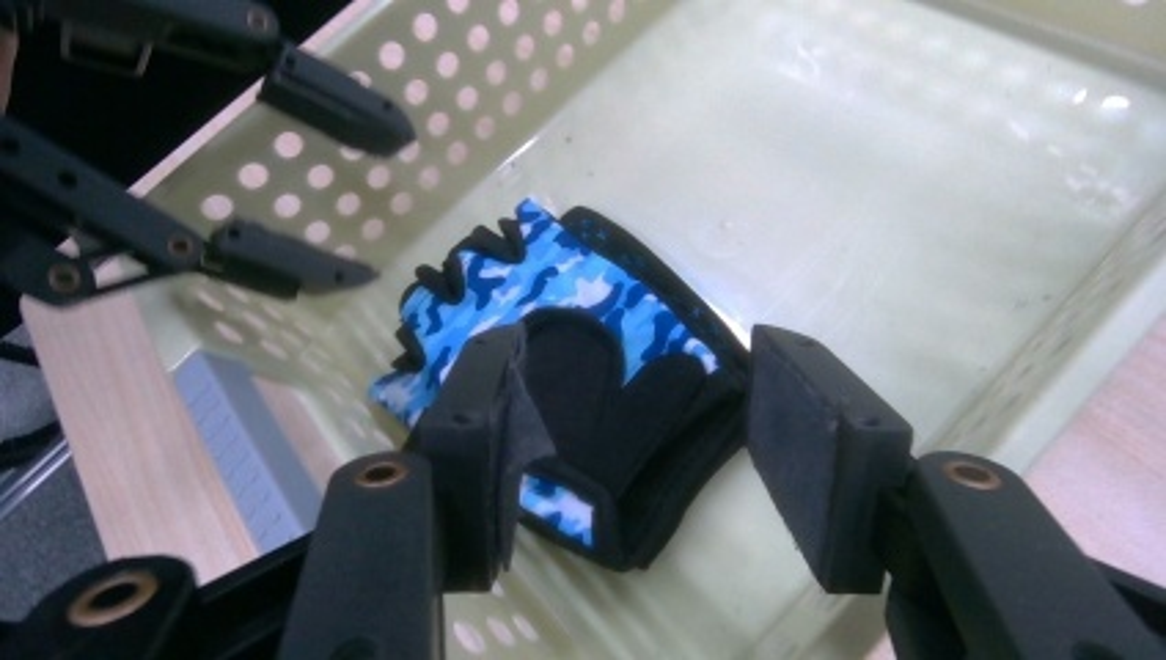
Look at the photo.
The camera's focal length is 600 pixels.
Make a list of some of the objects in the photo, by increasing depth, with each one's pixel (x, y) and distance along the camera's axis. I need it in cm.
- blue camouflage glove: [636, 386]; 17.3 cm
- beige plastic basket: [963, 202]; 19.6 cm

